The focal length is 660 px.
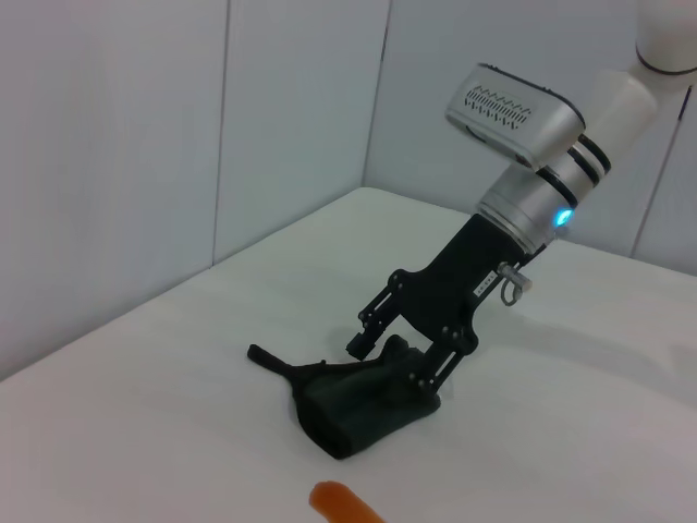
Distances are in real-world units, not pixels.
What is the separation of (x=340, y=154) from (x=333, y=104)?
0.290 feet

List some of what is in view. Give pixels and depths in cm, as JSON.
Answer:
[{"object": "rag", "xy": [354, 414], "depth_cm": 48.0}]

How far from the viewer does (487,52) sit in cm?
87.4

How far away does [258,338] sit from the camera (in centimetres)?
58.2

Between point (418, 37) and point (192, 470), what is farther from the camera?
point (418, 37)

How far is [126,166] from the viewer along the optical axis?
1.747 feet

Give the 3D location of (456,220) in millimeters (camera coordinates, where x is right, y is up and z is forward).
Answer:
(162, 62, 930)

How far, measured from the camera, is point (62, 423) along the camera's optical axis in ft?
1.481

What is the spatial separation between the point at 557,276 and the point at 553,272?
0.033 feet

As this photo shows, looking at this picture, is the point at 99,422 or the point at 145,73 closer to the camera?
the point at 99,422

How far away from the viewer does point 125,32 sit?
0.485 metres

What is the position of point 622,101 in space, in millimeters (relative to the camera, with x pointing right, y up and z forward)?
(197, 114, 470)

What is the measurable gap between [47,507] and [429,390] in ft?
0.868

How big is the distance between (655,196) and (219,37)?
58.7 cm

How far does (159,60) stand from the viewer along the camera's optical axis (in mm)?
526

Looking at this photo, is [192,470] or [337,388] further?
[337,388]

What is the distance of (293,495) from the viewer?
16.67 inches

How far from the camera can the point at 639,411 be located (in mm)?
569
